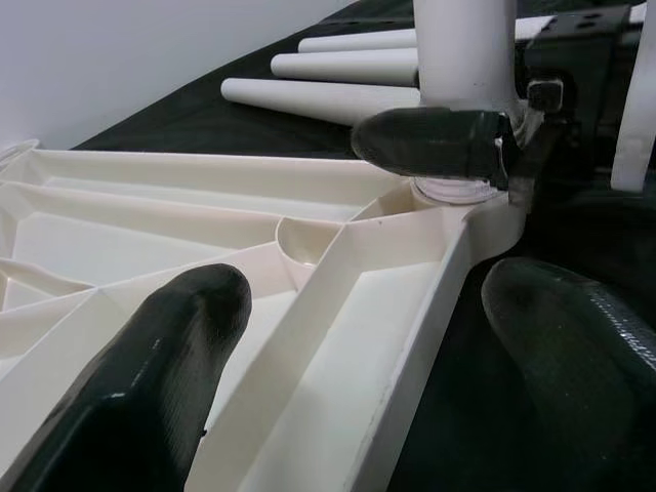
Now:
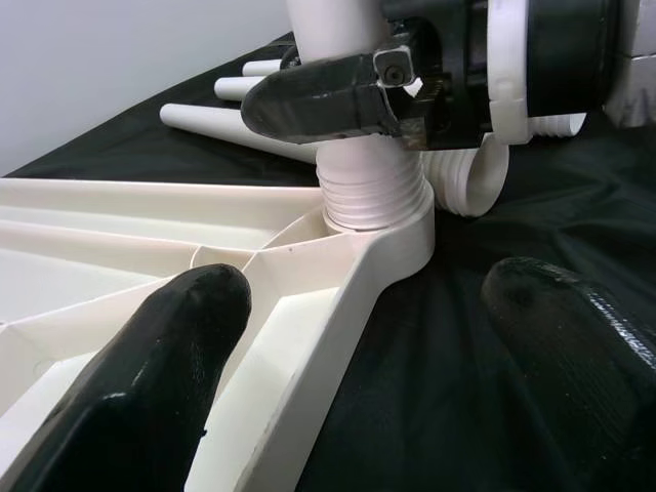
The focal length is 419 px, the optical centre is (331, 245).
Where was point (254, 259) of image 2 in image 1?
[342, 232]
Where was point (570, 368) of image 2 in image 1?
on the gripper
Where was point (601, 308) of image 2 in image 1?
on the gripper
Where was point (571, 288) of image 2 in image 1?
on the gripper
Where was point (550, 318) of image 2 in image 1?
on the gripper
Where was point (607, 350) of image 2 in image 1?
on the gripper
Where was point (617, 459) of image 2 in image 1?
on the gripper
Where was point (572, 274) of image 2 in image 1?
on the gripper
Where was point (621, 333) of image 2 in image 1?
on the gripper
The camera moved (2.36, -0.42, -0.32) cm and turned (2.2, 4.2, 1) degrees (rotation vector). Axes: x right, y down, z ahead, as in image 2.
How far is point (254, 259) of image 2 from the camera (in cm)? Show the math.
Match in image 1: (342, 232)
Lens distortion: small
Corrected for the turn = (342, 232) rotated by (-2.2, -4.2, -1) degrees = (311, 248)
Shift in x = 311 - 254 = 57 px
Pixels from centre = 311 - 331 = -20 px
Depth = (focal length · move right - pixels from centre · move ahead) / shift = (419 · 2.36 - (-20) · (-0.32)) / 57 = (988.84 - 6.4) / 57 = 982.44 / 57 = 17.2 cm
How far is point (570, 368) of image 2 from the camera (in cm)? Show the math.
Match in image 1: it moves with the camera, so can't triangulate
Depth ≈ 7.1 cm
